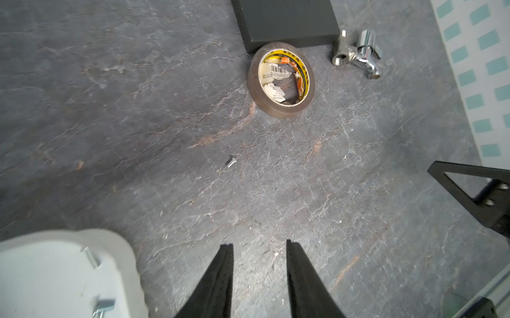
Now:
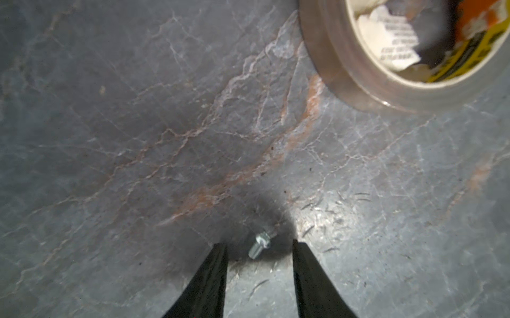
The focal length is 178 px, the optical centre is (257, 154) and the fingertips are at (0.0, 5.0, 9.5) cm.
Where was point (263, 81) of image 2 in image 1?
[234, 100]
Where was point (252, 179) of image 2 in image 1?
[228, 134]
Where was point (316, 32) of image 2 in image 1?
[252, 87]
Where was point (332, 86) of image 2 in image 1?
[258, 105]
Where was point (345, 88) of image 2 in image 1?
[263, 106]
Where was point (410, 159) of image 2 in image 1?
[289, 135]
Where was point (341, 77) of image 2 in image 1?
[261, 102]
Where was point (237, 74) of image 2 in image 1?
[225, 96]
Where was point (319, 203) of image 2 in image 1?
[254, 148]
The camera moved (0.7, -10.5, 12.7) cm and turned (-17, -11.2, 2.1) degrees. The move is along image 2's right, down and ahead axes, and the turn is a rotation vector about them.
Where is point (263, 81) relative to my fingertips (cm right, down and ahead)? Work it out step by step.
In image 1: (234, 100)
Lens distortion: small
With the camera's turn undone = (234, 100) rotated by (17, 11.2, -2.1) degrees = (265, 36)
Shift in y = 36 - 81 = -45 px
Pixels from centre = 36 - 154 = -118 px
Depth = (focal length * move down - pixels from centre * move ahead) / shift = (178 * (-10.5) - (-118) * 12.7) / (-45) = (-1869 - (-1498.6)) / (-45) = -370.4 / (-45) = 8.2 cm
Right of the camera ≈ 0.3 cm
Down from the camera ≈ -3.2 cm
Offset = (right, down, depth) - fingertips = (0.3, -3.2, 8.2) - (0.0, 5.0, 9.5) = (0.3, -8.2, -1.3) cm
Between the fingers? no
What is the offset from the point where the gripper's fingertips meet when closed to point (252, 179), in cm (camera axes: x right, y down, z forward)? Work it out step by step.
In image 1: (228, 134)
Lens distortion: small
With the camera's turn undone = (228, 134) rotated by (17, 11.2, -2.1) degrees = (261, 78)
Shift in y = 78 - 179 = -101 px
Pixels from centre = 78 - 154 = -76 px
Depth = (focal length * move down - pixels from centre * move ahead) / shift = (178 * (-10.5) - (-76) * 12.7) / (-101) = (-1869 - (-965.2)) / (-101) = -903.8 / (-101) = 8.9 cm
Right of the camera = (x - centre x) * depth / focal length = (252 - 257) * 8.9 / 178 = -0.2 cm
Down from the camera = (y - centre y) * depth / focal length = (179 - 154) * 8.9 / 178 = 1.2 cm
Offset = (right, down, depth) - fingertips = (-0.2, 1.2, 8.9) - (0.0, 5.0, 9.5) = (-0.2, -3.8, -0.6) cm
Between the fingers? no
